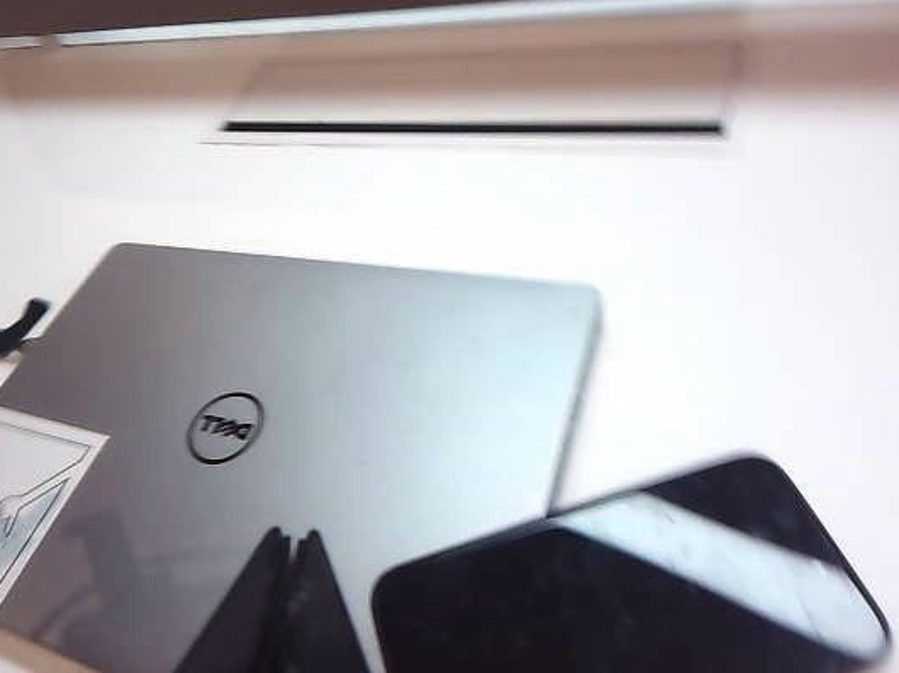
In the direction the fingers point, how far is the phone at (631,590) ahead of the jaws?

11.1 cm.

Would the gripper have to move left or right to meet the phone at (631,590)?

Right.

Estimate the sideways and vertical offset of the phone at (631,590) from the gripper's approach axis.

9.8 cm to the right, 15.7 cm down.

